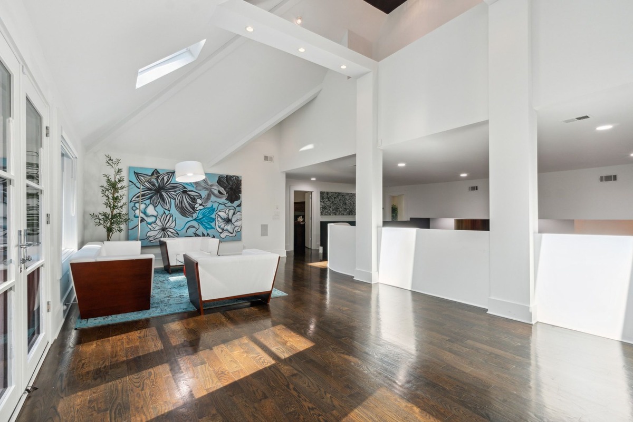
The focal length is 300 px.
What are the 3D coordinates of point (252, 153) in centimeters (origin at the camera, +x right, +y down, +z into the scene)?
(-182, -165, 866)

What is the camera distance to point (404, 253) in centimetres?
511

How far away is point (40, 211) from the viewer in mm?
2555

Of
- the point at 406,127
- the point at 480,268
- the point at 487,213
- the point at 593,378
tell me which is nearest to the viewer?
the point at 593,378

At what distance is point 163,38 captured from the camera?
3547mm

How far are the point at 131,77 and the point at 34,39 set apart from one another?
6.07 feet

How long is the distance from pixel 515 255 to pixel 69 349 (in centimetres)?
473

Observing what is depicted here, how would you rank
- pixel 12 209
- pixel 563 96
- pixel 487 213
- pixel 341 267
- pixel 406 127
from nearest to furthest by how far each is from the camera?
pixel 12 209
pixel 563 96
pixel 406 127
pixel 341 267
pixel 487 213

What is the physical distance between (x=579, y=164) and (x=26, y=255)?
915 centimetres

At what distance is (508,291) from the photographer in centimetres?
364

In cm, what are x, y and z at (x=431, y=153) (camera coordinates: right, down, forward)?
(221, -111, 580)

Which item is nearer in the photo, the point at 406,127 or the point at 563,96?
the point at 563,96

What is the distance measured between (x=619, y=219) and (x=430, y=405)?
738 centimetres

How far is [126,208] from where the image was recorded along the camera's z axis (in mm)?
6832

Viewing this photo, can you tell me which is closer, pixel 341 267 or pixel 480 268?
pixel 480 268

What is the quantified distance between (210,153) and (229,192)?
45.6 inches

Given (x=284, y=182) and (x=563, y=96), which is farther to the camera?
(x=284, y=182)

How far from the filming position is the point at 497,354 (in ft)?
8.76

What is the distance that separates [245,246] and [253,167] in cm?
227

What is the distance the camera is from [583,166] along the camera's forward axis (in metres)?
7.00

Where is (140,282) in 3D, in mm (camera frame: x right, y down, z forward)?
(-2152, 868, 3688)

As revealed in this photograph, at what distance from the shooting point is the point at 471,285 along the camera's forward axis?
416 cm

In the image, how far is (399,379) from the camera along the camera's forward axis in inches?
88.6
